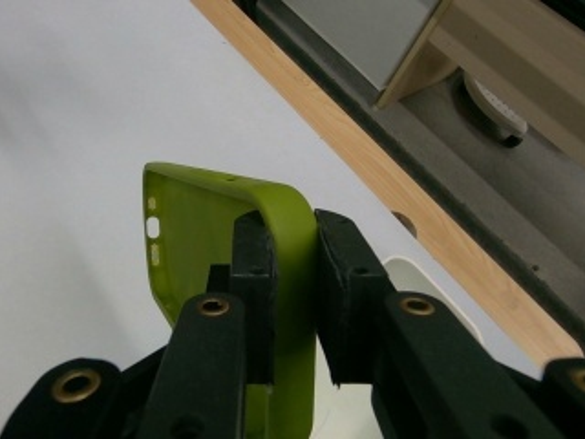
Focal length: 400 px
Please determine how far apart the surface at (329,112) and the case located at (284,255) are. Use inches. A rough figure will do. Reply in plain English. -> I get 21 in.
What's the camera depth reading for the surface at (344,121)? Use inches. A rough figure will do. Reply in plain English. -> The depth is 23 in.
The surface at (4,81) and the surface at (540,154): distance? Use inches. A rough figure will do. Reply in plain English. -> Approximately 79 in.
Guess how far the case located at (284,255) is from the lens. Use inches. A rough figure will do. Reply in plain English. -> Its depth is about 4 in.
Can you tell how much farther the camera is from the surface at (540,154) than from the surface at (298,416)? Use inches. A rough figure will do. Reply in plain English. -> Just about 69 in.
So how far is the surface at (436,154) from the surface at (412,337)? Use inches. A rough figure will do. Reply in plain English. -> Around 66 in, point to point.
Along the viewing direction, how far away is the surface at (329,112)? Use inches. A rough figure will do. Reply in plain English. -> It's roughly 23 in from the lens.
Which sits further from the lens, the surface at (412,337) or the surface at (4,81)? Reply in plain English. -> The surface at (4,81) is the more distant one.
